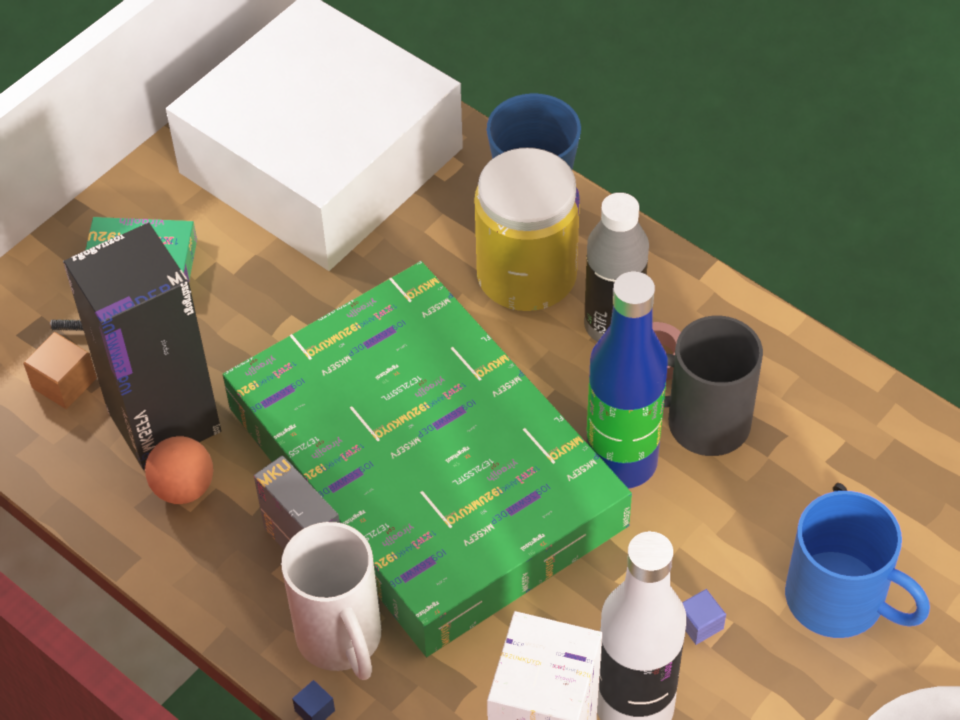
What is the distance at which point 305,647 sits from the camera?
1552 millimetres

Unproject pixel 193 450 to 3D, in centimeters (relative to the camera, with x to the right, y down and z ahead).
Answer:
(-23.0, 7.3, 162.5)

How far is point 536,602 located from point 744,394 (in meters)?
0.234

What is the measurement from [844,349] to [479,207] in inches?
13.28

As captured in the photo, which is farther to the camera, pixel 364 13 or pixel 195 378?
pixel 364 13

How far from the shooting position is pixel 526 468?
1.608 metres

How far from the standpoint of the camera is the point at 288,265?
179.9cm

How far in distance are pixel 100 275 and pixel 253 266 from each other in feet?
0.918

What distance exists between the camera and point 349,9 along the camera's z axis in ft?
10.778

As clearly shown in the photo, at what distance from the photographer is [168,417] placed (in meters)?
1.640

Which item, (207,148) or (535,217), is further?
(207,148)

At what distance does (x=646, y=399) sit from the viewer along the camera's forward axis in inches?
61.27

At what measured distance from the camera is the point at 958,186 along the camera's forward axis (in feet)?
9.987

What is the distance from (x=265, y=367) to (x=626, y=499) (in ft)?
1.048

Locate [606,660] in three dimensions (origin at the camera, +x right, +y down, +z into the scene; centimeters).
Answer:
(9.1, 21.6, 145.2)

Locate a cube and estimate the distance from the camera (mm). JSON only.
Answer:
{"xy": [313, 703], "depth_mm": 1524}

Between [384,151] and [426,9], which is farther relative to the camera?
[426,9]

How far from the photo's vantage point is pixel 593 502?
62.53 inches
